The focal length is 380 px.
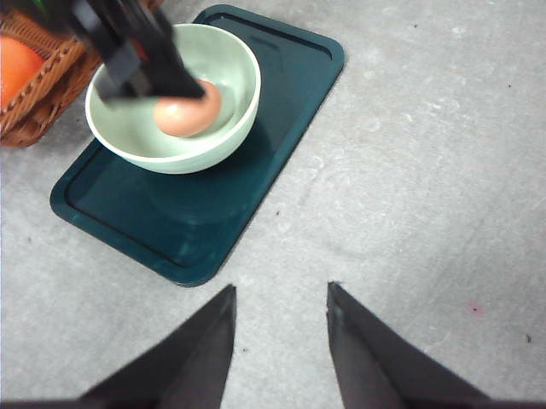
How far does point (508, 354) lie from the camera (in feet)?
0.85

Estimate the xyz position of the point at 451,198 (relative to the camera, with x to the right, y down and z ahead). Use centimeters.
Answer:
(13.6, -0.4, 30.8)

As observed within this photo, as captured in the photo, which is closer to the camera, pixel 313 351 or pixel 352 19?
pixel 313 351

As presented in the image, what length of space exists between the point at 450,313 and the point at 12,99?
35.6cm

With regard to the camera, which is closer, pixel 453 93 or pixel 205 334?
pixel 205 334

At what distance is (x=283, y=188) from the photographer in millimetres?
321

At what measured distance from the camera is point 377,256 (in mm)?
292

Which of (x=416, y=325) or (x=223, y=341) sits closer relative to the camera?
(x=223, y=341)

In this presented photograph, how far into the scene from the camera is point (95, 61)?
37.5cm

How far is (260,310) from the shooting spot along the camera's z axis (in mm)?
282

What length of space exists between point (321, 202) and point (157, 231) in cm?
13.4

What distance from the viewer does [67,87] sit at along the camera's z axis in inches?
14.13

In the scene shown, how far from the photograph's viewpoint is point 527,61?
0.36m

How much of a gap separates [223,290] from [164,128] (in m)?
0.23

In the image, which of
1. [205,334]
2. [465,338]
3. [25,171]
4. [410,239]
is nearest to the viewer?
[205,334]

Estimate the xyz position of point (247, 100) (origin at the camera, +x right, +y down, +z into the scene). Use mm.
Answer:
(-26, -83, 311)

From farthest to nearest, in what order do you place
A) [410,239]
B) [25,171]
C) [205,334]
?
[25,171], [410,239], [205,334]

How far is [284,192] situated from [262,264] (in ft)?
0.21

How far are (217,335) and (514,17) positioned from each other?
43.5 centimetres

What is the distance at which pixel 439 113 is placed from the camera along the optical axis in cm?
34.1

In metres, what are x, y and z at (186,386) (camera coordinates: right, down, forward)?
(-0.018, 0.036, 0.076)

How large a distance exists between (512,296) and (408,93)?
190 mm

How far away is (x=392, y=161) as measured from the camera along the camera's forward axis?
0.33 meters
